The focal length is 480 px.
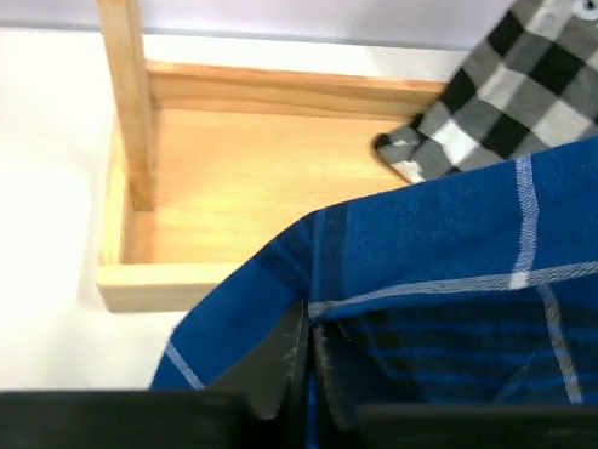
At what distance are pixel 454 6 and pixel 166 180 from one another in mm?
450

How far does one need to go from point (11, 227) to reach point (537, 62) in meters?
0.50

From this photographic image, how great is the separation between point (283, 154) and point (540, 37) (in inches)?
10.36

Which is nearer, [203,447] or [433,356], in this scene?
[203,447]

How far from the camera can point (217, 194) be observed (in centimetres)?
44.3

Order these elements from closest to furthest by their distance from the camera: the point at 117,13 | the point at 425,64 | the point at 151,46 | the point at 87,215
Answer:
the point at 117,13, the point at 87,215, the point at 151,46, the point at 425,64

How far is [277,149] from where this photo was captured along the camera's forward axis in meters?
0.49

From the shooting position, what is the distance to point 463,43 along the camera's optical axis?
682 millimetres

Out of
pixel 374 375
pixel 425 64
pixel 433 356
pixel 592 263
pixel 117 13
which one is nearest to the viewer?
pixel 374 375

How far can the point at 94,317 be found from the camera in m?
0.36

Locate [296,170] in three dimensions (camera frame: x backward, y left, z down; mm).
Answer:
(-475, 2, -53)

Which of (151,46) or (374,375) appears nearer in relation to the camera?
(374,375)

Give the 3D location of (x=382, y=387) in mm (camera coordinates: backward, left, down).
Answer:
(-80, -14, 28)

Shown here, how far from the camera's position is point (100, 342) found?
1.154 feet

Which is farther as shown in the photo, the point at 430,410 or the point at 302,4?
the point at 302,4

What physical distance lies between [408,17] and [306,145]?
0.892ft

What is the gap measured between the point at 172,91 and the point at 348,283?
0.40 m

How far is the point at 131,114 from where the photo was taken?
32.8 cm

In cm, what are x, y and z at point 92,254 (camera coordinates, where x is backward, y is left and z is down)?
(-39.1, 17.0, 2.5)

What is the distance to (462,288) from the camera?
4.48 inches

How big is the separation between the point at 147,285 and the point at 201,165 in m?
0.16

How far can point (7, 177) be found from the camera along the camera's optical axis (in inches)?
16.49

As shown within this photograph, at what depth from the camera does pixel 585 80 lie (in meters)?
0.45
